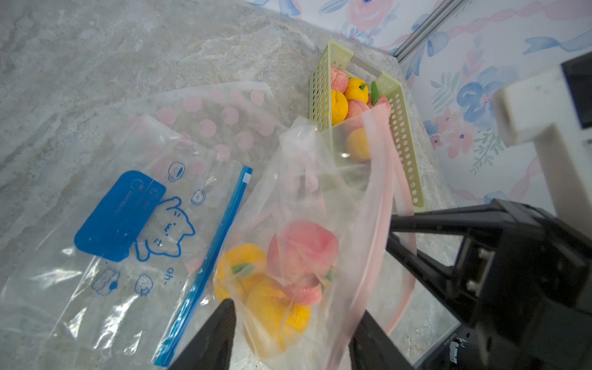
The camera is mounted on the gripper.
How far away from the viewer does the pale green perforated basket at pixel <319, 84> sit?

approx. 15.8 in

To get the tool pointing straight at the pale green perforated basket at pixel <319, 84>, which way do I go and by how much?

2.1 in right, then 2.9 in up

